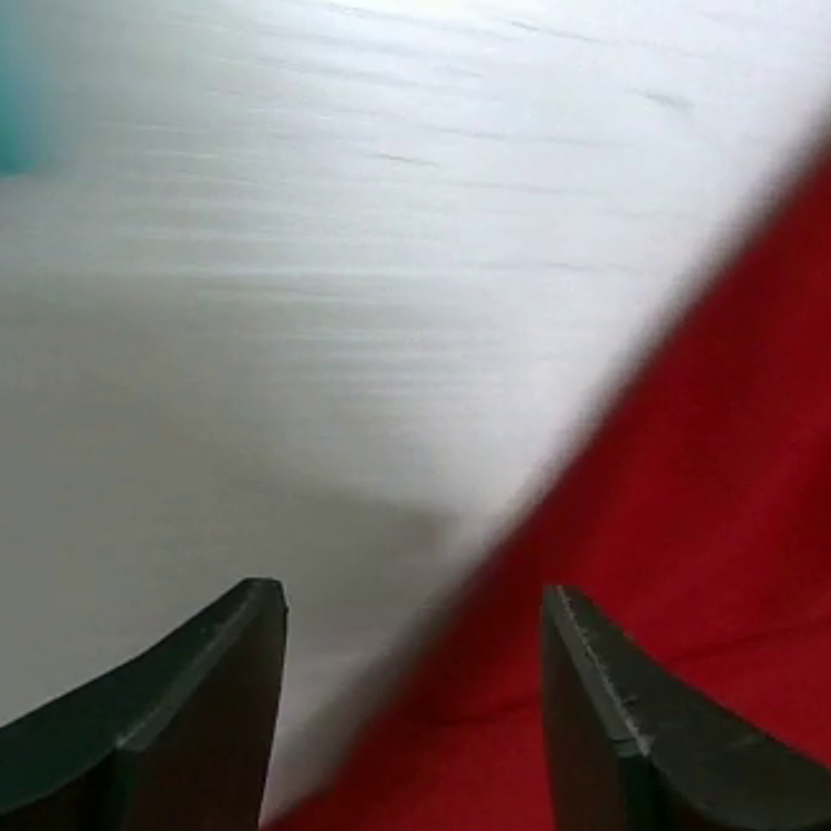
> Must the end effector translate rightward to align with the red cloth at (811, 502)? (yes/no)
Yes.
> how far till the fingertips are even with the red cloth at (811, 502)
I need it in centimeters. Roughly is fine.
4 cm.
